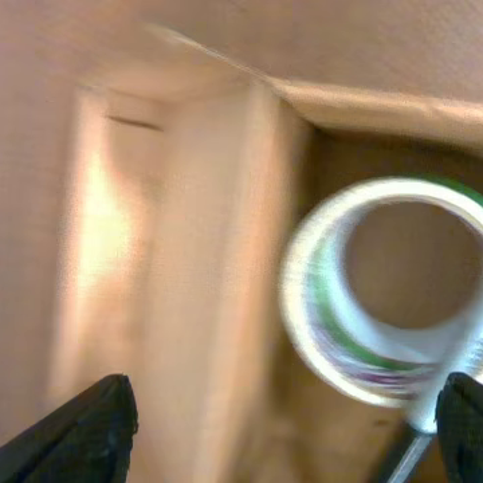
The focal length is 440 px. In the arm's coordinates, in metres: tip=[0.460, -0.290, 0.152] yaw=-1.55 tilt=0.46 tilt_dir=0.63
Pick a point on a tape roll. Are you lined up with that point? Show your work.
Tape roll: pixel (370, 357)
Spot straight below the gripper: (367, 282)
Offset right in the picture ≈ 0.009 m
Offset up in the picture ≈ -0.023 m
Picture right, in the arm's axes = (cos(yaw), sin(yaw)) = (cos(-1.55), sin(-1.55)) = (0.021, -1.000)
Picture up, in the arm's axes = (-sin(yaw), cos(yaw)) = (1.000, 0.021)
Move = offset right × picture right + offset up × picture up = 0.009 × (0.021, -1.000) + (-0.023) × (1.000, 0.021) = (-0.023, -0.009) m
Goal = tip + move = (0.460, -0.290) + (-0.023, -0.009) = (0.437, -0.299) m
Length of the move = √((-0.023)² + (-0.009)²) = 0.025 m
Lined up (within 0.02 m)? 0.025 ≥ 0.02, so no
